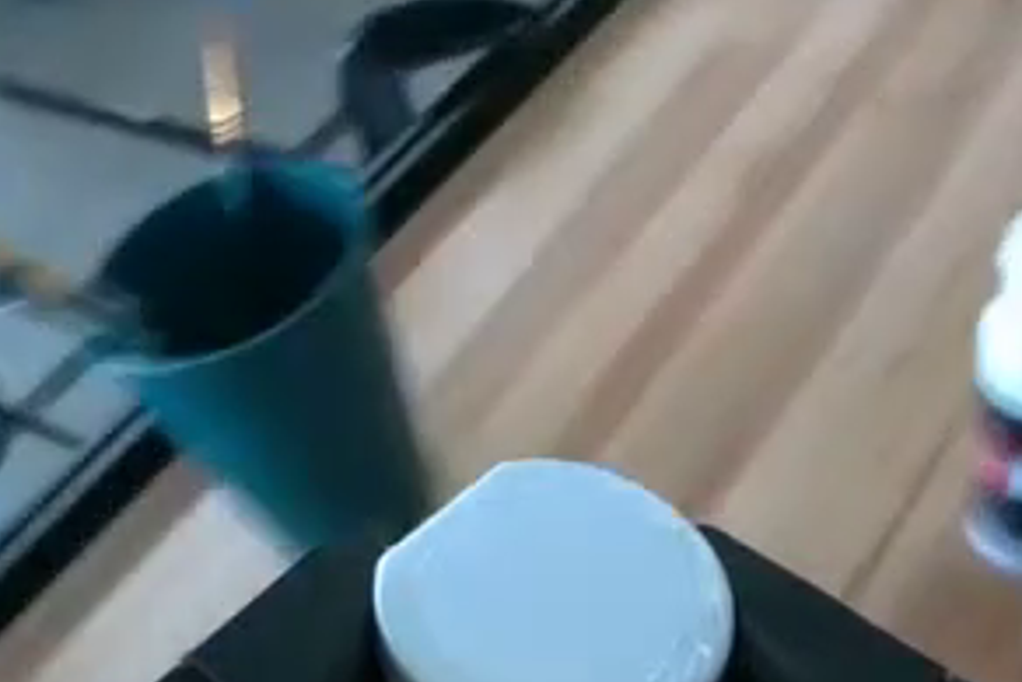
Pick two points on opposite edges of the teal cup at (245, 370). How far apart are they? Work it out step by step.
Actual span ≈ 6.6 cm
Opposite edges: (139, 395), (387, 337)
Span in pixels = √((387 - 139)² + (395 - 337)²) = 255 px
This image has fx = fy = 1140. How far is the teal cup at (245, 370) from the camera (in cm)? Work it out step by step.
Distance from the camera = focal length · actual span / span in pixels = 1140 · 6.6 / 255 = 29.5 cm
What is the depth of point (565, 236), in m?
0.435
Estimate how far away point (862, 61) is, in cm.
45.3
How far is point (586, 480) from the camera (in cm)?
9.0
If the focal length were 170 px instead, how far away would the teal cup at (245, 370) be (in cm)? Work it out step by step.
Distance from the camera = focal length · actual span / span in pixels = 170 · 6.6 / 255 = 4.4 cm
